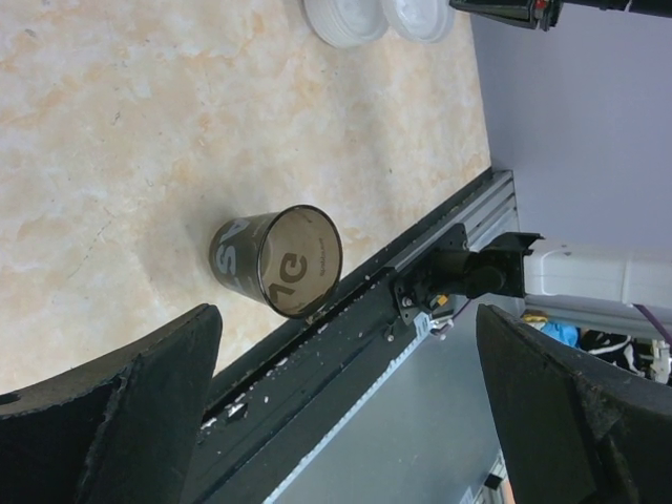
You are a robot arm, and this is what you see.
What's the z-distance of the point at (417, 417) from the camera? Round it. 26 in
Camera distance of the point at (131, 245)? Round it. 14 in
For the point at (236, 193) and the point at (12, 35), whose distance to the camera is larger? the point at (236, 193)
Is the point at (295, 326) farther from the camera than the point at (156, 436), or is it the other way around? the point at (295, 326)
